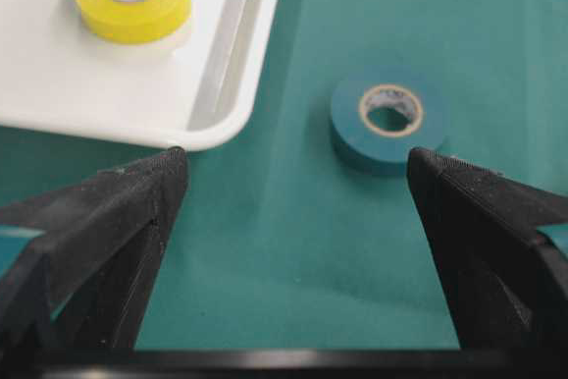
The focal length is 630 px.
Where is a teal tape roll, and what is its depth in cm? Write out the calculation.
Position in the image: (376, 150)
Opposite edges: (332, 120), (446, 120)
Apparent span = 446 - 332 = 114 px
True span ~ 6.8 cm
Depth = focal length * true span / apparent span = 630 * 6.8 / 114 = 37.6 cm
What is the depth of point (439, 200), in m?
0.142
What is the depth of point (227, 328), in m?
0.315
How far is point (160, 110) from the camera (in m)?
0.388
